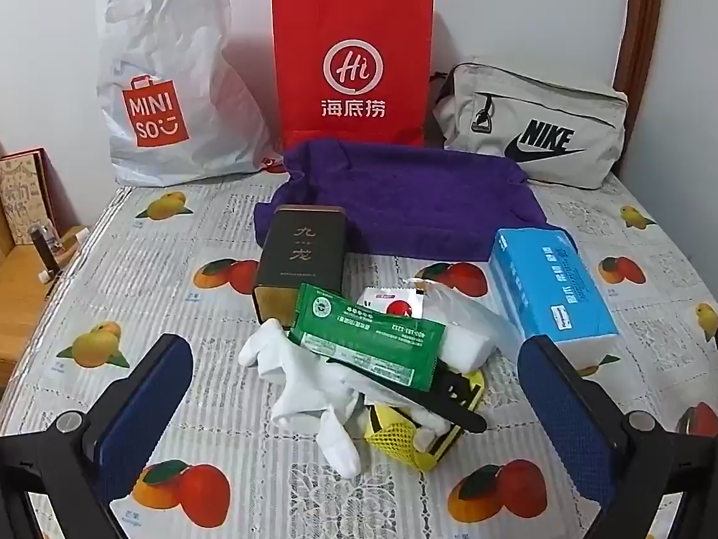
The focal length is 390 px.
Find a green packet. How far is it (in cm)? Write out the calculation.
Location: (396, 348)
Opposite edges: (356, 367), (373, 310)
Size in the image = sqrt((373 - 356)**2 + (367 - 310)**2) = 59 px
Actual size ~ 4.8 cm
Distance from the camera = focal length * actual size / size in the image = 390 * 4.8 / 59 = 31.7 cm
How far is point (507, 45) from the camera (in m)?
0.647
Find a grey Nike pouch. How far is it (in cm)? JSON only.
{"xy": [561, 133], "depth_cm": 56.1}
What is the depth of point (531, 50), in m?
0.654
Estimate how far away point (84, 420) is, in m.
0.060
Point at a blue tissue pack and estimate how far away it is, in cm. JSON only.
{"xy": [547, 291], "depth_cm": 33.4}
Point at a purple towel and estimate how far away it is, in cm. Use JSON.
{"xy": [413, 202], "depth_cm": 52.9}
